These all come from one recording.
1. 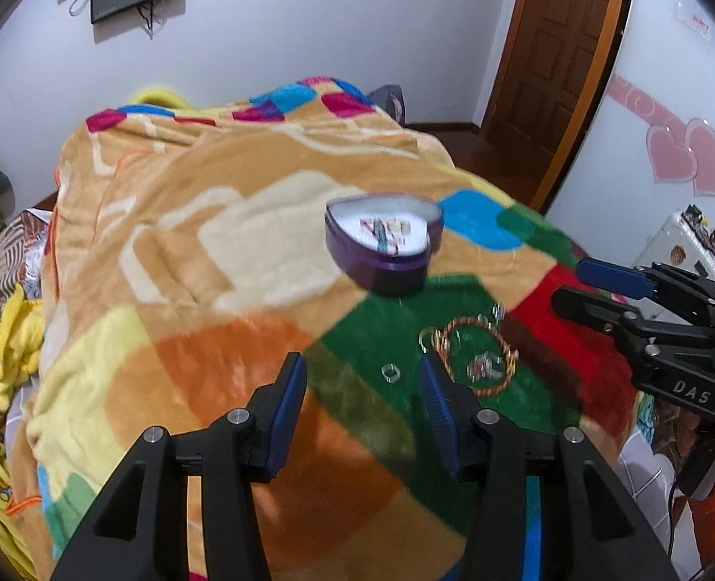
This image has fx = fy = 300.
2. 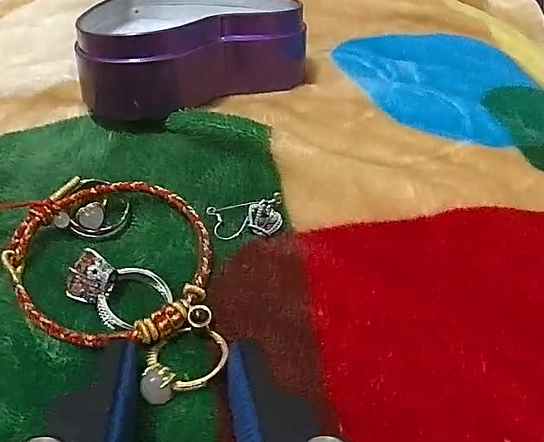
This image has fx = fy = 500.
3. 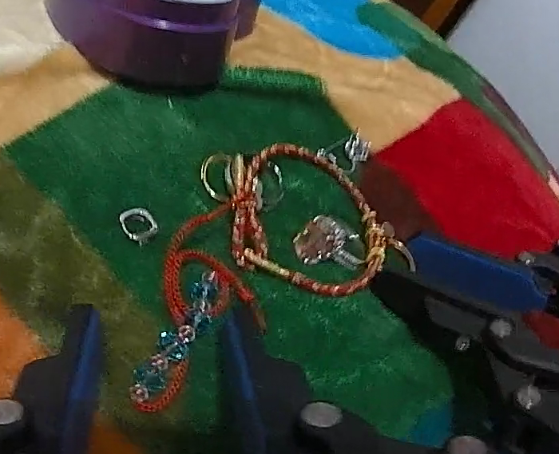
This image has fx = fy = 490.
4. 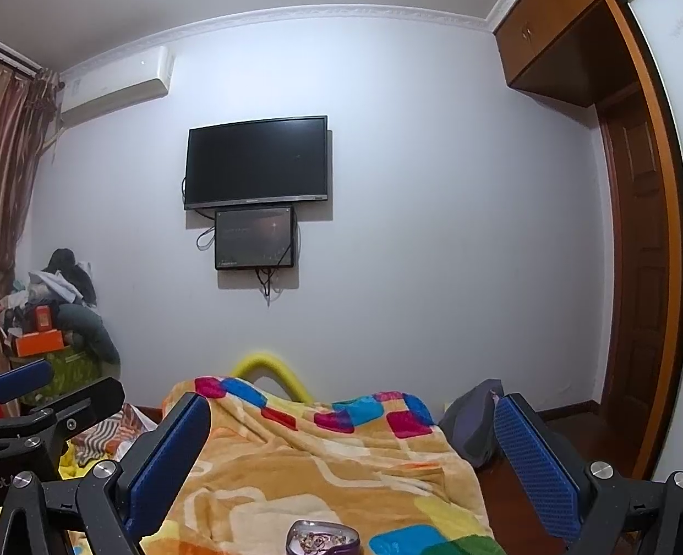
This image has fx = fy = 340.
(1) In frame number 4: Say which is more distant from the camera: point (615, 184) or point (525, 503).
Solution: point (615, 184)
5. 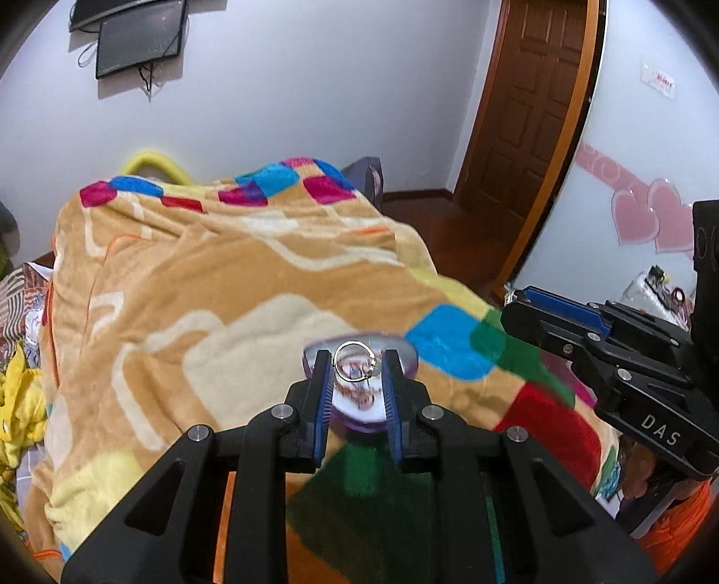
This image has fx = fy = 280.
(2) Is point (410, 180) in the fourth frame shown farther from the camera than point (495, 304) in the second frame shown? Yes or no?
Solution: yes
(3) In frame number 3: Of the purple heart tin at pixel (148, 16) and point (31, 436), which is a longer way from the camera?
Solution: the purple heart tin at pixel (148, 16)
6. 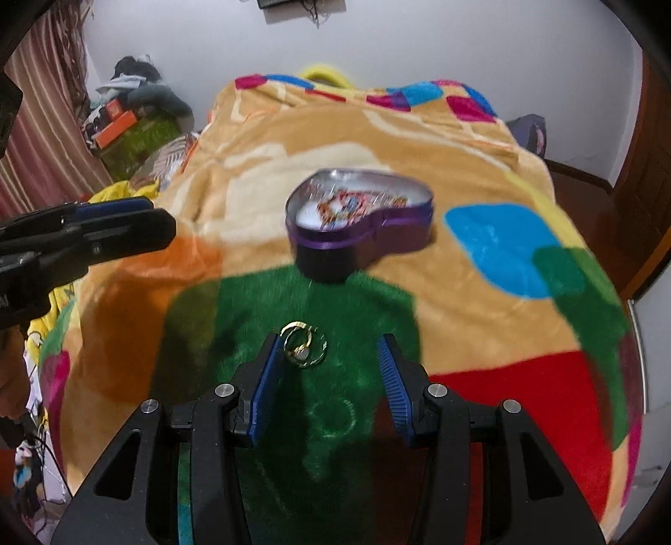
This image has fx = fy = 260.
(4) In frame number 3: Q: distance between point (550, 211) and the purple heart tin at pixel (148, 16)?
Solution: 0.230 metres
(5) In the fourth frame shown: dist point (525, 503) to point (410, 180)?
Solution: 1.598 metres
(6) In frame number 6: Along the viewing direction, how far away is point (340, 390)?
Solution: 0.116 metres
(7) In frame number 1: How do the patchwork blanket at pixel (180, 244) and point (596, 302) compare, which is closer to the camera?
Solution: point (596, 302)
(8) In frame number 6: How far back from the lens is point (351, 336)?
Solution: 0.132 metres
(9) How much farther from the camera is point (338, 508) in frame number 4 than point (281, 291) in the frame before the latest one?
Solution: 0.157 metres
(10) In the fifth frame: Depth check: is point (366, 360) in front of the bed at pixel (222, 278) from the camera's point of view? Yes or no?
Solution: yes
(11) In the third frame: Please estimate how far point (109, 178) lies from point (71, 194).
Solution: 0.014 metres
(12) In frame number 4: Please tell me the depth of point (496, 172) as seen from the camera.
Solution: 1.647 metres
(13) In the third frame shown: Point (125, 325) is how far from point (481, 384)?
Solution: 0.102 metres
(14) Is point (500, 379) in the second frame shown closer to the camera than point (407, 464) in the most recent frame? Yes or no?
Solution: no
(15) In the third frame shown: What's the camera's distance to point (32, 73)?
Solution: 0.154 metres
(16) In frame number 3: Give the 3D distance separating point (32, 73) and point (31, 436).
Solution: 0.134 metres
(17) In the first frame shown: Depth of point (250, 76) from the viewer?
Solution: 1.032 metres
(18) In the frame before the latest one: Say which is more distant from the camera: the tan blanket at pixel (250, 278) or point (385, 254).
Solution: point (385, 254)
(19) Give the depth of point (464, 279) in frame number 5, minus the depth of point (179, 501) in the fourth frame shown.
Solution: 0.960 metres
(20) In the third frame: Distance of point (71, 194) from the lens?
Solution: 0.135 metres
